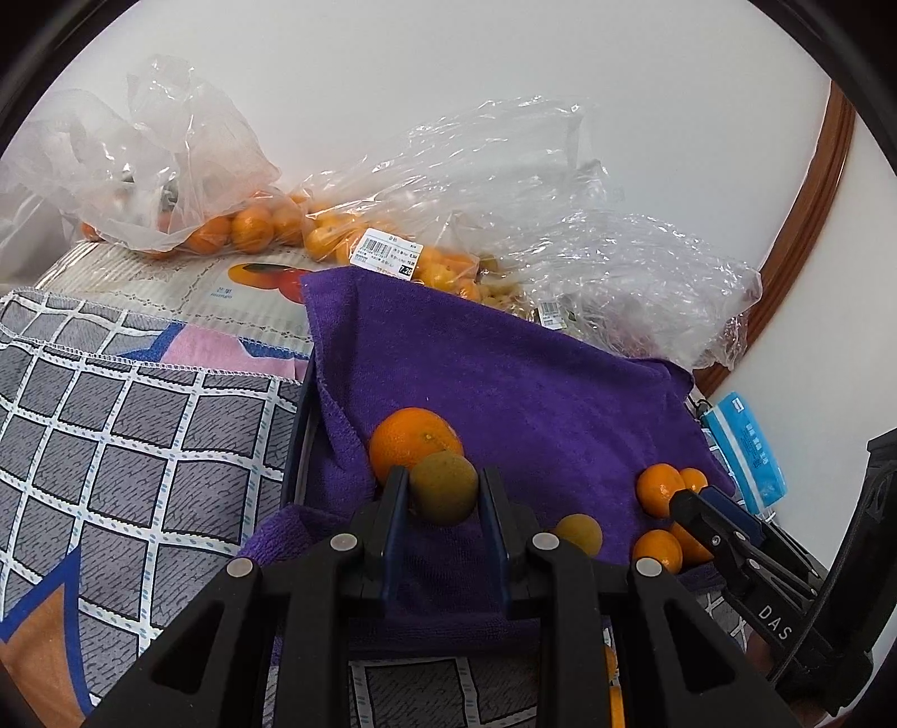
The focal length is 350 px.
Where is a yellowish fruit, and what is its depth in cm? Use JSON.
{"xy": [443, 484], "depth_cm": 10.9}
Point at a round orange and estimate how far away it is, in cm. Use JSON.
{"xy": [412, 433], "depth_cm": 13.7}
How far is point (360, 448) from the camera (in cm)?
14.2
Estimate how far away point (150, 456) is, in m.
0.107
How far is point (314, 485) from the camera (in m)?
0.126
